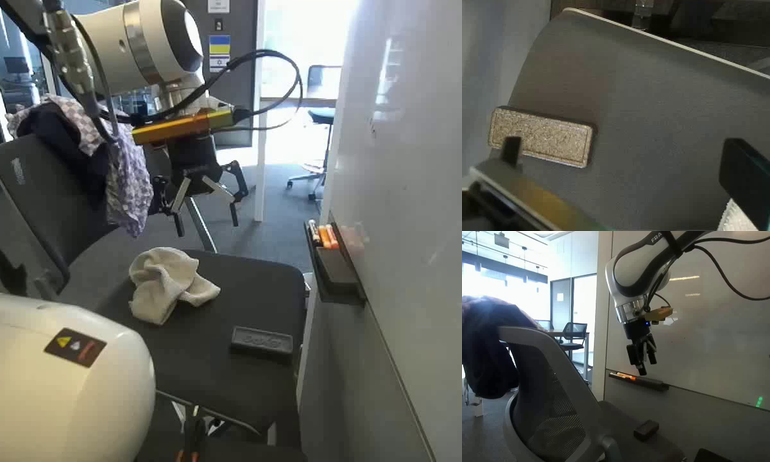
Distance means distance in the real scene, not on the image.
The distance of pixel (744, 166) from pixel (743, 151) is about 0.006 m.
The camera's distance to pixel (733, 158) comes out to 0.164 m.
Of pixel (744, 166) and pixel (570, 229), the one in front from the camera's view is pixel (570, 229).
Measured point to point, pixel (733, 148) and pixel (570, 229) are 0.099 m apart.
The direct distance between pixel (738, 179) and pixel (733, 158) works out to 0.008 m.
The range from the camera to pixel (743, 151) is 0.158 m.
